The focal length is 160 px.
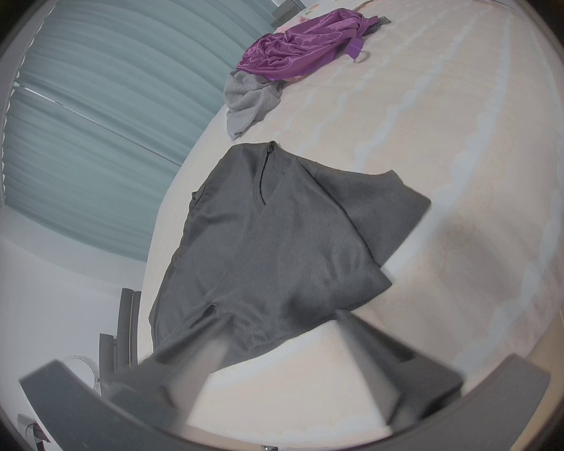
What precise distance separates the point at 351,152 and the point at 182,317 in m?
0.344

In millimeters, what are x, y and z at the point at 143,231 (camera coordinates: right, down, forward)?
(-1753, 62, 1711)

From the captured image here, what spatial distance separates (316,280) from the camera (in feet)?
0.361

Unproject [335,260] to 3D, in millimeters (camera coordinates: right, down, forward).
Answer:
(36, 24, 108)

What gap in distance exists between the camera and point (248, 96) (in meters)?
0.295

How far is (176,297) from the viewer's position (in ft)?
0.925

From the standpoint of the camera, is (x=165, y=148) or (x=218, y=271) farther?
(x=165, y=148)

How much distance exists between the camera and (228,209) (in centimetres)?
25.2

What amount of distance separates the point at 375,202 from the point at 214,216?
249 mm

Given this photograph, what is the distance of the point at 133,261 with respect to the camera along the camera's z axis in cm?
189.9

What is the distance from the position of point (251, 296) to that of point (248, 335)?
35mm

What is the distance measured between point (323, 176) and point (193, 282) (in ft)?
0.831

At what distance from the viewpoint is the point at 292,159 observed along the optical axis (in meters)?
0.179

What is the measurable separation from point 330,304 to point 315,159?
0.143m

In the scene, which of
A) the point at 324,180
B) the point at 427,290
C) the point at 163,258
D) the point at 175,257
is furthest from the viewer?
the point at 163,258

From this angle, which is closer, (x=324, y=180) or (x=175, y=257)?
(x=324, y=180)

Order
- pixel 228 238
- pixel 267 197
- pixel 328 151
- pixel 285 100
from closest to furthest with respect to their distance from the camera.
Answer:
1. pixel 328 151
2. pixel 267 197
3. pixel 228 238
4. pixel 285 100

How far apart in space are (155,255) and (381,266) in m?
0.835

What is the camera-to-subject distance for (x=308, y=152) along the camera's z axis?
0.600 ft

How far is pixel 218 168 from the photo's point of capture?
30.1cm

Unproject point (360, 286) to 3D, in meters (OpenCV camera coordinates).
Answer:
(0.048, 0.037, 0.091)

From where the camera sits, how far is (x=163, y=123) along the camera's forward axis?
3.621 ft

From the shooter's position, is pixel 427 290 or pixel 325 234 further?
pixel 325 234
